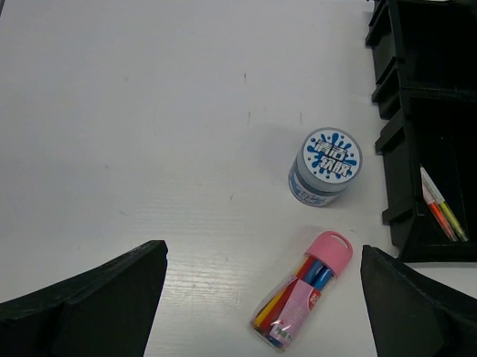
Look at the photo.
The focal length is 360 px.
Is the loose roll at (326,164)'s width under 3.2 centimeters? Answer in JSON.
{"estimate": false}
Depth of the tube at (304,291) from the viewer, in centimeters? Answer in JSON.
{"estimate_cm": 34.2}
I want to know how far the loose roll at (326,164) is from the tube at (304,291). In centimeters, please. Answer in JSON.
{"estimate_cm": 12.5}
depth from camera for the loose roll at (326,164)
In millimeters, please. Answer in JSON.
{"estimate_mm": 353}
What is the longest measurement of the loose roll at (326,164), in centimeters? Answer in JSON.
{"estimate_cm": 9.1}
